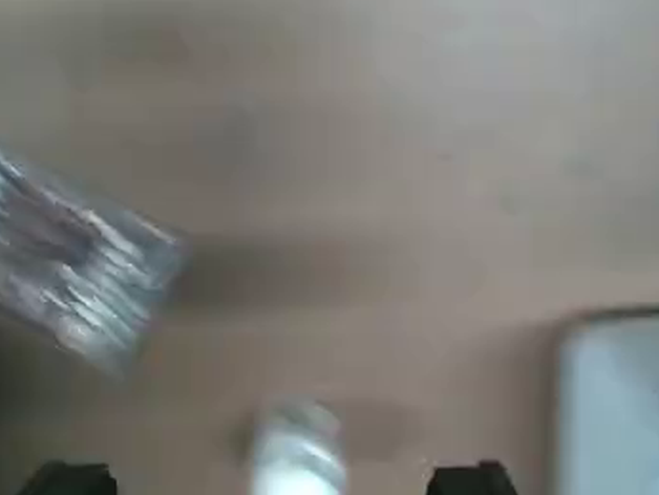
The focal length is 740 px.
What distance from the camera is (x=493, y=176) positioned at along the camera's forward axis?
1.063ft

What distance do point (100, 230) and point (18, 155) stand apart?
0.047m

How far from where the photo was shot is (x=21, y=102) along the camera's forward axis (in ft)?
1.014

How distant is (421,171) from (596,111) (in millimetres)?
79

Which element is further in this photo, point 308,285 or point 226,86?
point 308,285

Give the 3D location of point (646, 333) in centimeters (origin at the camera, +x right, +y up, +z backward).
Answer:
(13.9, -3.8, -32.5)

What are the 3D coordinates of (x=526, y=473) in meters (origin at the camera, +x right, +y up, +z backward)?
(0.099, -0.113, -0.371)

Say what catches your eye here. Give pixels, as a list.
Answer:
- white medicine bottle (298, 476)

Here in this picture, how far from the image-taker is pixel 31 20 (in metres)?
0.299

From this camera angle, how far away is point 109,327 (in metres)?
0.341

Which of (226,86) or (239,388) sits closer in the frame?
(226,86)

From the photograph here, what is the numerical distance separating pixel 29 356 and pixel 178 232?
95mm

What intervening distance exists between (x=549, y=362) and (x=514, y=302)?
0.036 m

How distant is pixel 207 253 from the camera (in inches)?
13.05

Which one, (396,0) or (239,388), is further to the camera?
(239,388)

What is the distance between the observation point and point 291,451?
333 mm

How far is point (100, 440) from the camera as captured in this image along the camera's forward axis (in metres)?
0.359

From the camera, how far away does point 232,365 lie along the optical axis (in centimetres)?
34.9
